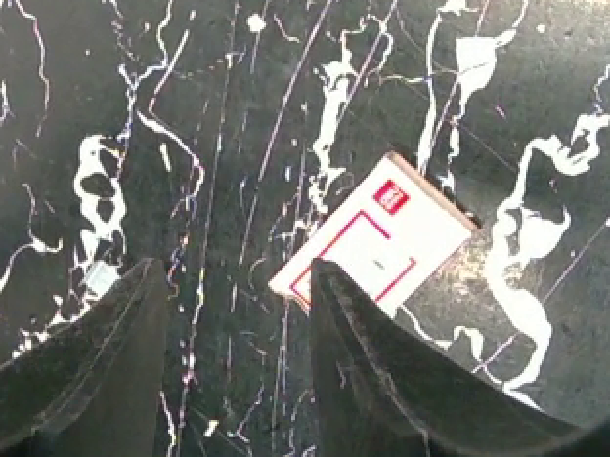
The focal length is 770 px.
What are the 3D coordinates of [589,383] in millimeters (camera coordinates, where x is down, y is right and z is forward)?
(52, 96, 270)

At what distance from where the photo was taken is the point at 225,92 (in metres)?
0.290

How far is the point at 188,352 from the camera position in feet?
1.050

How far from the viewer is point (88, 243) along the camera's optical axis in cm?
32.5

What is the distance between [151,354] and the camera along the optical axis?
0.416 feet

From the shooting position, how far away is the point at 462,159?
0.877 feet

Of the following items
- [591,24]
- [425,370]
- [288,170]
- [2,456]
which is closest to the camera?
[2,456]

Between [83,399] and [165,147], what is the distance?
23.0cm

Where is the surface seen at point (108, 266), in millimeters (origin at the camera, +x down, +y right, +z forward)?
(16, -84, 323)

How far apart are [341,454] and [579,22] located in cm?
18.7

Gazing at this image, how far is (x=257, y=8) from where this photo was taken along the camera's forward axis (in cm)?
27.8

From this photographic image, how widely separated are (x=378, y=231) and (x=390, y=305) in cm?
2.7

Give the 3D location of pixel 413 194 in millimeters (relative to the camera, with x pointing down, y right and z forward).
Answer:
(-12, 36, 263)

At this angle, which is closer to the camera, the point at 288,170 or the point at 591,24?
the point at 591,24

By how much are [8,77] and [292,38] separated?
0.430 feet

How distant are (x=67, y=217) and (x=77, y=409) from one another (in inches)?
10.27

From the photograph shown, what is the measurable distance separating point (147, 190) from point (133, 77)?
0.152 ft

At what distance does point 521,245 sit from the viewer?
267 millimetres

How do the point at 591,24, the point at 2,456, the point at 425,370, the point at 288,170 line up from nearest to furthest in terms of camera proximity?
the point at 2,456
the point at 425,370
the point at 591,24
the point at 288,170

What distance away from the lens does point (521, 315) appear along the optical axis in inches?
10.73

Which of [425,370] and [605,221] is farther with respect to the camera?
[605,221]

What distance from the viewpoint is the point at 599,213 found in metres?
0.257

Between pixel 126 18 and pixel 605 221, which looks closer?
pixel 605 221
